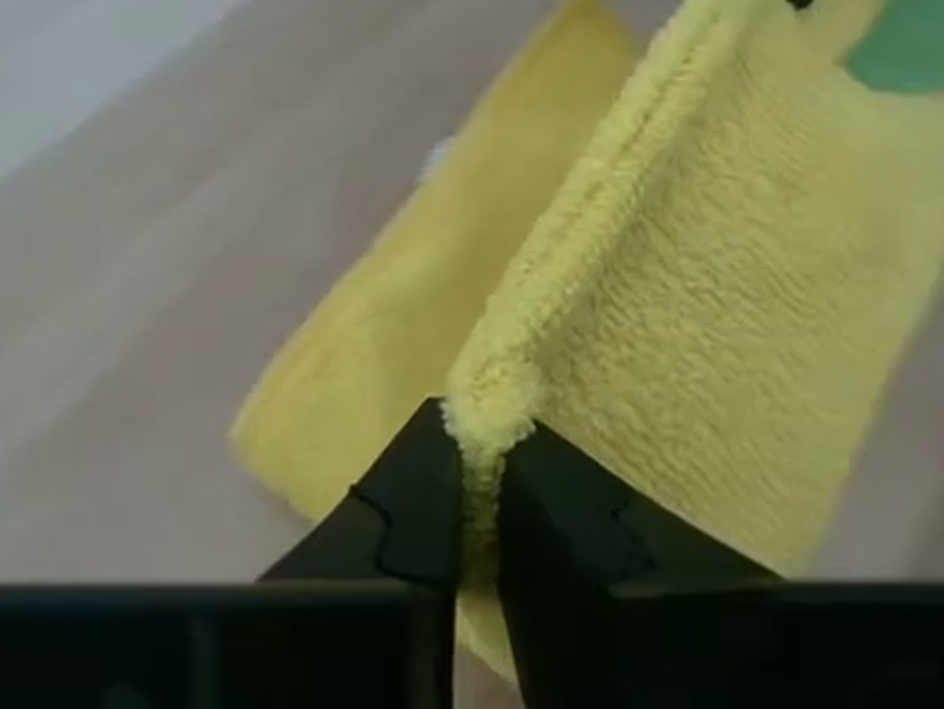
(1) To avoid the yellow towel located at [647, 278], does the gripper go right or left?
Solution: left
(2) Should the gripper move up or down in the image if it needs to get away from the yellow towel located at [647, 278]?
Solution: down
